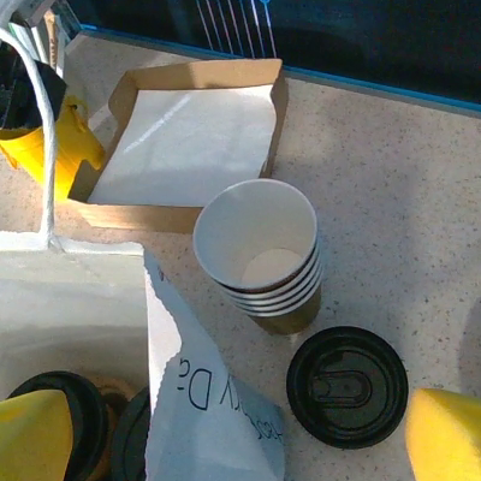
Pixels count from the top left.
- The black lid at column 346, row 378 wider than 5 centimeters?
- yes
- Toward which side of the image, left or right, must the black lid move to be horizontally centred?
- left
